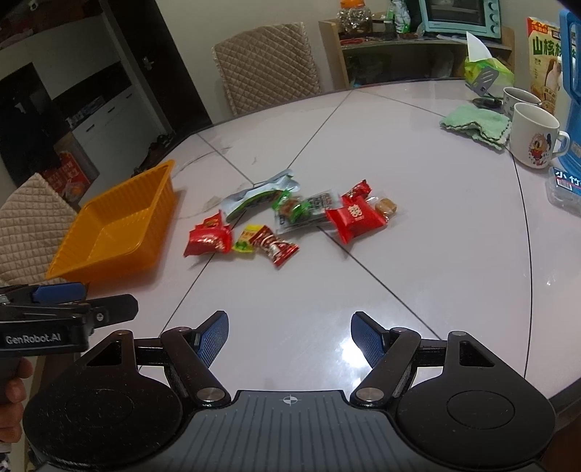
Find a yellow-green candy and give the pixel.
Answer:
(245, 238)

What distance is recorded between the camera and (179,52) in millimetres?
1086

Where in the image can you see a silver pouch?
(259, 197)

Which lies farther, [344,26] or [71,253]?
[344,26]

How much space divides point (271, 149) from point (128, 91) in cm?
292.3

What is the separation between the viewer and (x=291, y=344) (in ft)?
0.81

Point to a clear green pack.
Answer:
(301, 212)

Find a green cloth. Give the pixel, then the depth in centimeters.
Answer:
(475, 123), 34.0 centimeters

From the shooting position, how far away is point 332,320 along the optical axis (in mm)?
252

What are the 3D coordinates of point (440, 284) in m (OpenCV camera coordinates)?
(0.149, 0.034, 0.240)

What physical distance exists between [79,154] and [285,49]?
6.148 ft

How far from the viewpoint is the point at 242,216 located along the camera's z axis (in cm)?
38.3

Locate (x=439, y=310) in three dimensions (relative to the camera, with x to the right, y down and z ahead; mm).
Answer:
(141, 56, 226)

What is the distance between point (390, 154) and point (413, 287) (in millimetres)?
239

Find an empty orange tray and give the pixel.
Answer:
(65, 261)

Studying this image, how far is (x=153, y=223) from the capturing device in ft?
1.18

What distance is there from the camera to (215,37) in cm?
104.4

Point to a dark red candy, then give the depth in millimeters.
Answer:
(274,247), 308 millimeters

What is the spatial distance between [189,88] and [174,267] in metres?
3.05

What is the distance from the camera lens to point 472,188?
0.986 feet

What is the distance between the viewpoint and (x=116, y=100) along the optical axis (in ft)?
6.71

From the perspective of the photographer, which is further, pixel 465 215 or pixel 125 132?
pixel 125 132

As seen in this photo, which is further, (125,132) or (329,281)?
(125,132)
